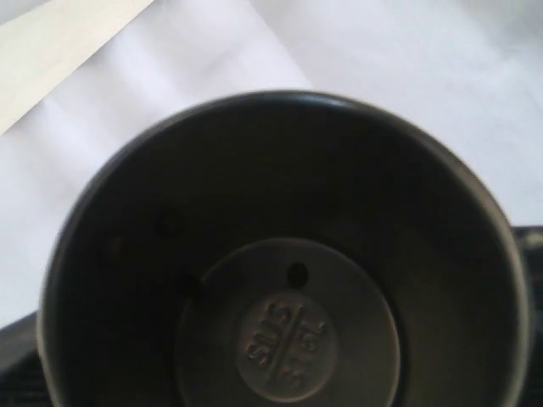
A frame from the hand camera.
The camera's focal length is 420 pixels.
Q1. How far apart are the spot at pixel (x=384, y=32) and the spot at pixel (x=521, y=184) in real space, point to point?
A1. approx. 25.5cm

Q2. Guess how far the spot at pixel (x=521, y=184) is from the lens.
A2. approx. 52.4cm

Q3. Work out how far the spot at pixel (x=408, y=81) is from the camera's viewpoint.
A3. approx. 53.0cm

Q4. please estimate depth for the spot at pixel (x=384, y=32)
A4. approx. 53.1cm

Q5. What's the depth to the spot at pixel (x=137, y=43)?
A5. approx. 54.1cm

